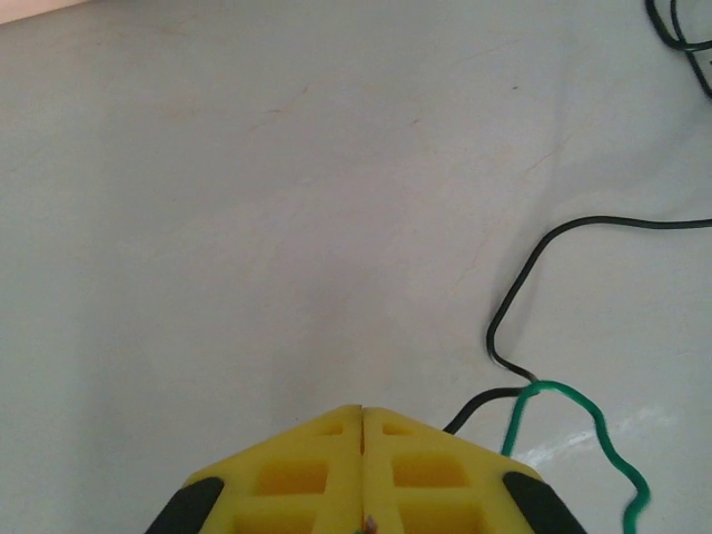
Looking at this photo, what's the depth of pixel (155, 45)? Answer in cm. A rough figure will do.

16 centimetres

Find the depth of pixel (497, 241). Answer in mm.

160 millimetres

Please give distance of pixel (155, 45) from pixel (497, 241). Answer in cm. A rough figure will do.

15 centimetres

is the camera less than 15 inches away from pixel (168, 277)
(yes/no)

yes

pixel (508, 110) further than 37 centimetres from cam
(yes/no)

no

